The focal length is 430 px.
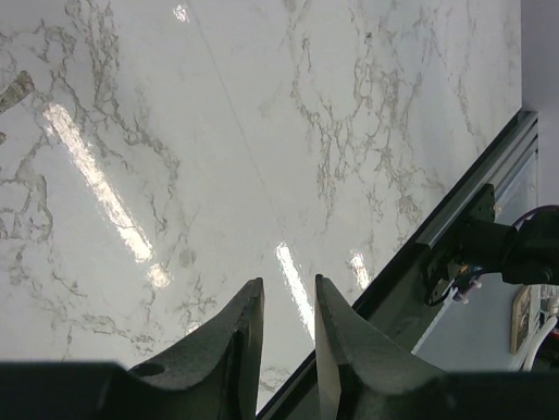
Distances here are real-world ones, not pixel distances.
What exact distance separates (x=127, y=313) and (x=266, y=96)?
0.175 metres

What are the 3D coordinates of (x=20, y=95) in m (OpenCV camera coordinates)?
(-0.123, -0.054, 0.207)

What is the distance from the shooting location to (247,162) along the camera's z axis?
0.308 m

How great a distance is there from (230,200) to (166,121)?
0.234ft

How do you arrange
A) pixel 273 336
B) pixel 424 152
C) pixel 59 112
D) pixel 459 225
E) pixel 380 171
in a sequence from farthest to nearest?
pixel 459 225 → pixel 424 152 → pixel 380 171 → pixel 273 336 → pixel 59 112

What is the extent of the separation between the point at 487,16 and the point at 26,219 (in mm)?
553

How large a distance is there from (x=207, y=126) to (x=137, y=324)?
13.4 centimetres

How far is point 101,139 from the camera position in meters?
0.236

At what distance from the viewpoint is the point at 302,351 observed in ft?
1.279

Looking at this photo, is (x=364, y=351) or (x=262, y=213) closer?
(x=364, y=351)

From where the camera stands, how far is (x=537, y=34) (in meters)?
0.646

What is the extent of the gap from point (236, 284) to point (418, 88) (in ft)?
0.931

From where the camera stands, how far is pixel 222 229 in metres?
0.302

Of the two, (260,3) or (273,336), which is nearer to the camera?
(260,3)

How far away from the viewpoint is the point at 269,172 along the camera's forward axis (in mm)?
323

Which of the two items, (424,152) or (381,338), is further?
(424,152)

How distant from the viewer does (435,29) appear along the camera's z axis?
450 millimetres

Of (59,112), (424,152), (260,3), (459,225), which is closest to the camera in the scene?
(59,112)

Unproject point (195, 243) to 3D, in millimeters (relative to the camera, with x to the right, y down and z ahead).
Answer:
(-57, 23, 289)

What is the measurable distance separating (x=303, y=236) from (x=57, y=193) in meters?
0.198

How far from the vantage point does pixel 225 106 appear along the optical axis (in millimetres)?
287

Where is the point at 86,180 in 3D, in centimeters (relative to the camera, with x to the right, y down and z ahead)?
(-10.4, -1.6, 23.3)

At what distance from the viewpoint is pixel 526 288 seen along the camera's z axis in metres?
0.830
